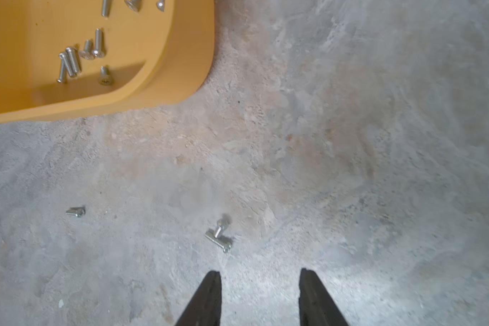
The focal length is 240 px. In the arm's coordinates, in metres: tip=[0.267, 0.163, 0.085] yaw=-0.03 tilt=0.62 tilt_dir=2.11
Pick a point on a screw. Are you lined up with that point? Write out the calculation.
Screw: pixel (133, 3)
Where the gripper would land if lowered straight down: (300, 228)
Gap right in the picture ≈ -0.144 m
Gap up in the picture ≈ 0.169 m
Picture right, in the arm's axes = (cos(yaw), sin(yaw)) = (cos(-0.03), sin(-0.03)) = (1.000, -0.030)
Picture up, in the arm's axes = (-sin(yaw), cos(yaw)) = (0.030, 1.000)
Move = gap right × picture right + gap up × picture up = -0.144 × (1.000, -0.030) + 0.169 × (0.030, 1.000) = (-0.139, 0.173) m
New position = tip + move = (0.267, 0.163) + (-0.139, 0.173) = (0.128, 0.336) m
Length of the move = √((-0.139)² + 0.173²) = 0.222 m
Lined up (within 0.02 m)? 0.222 ≥ 0.02, so no
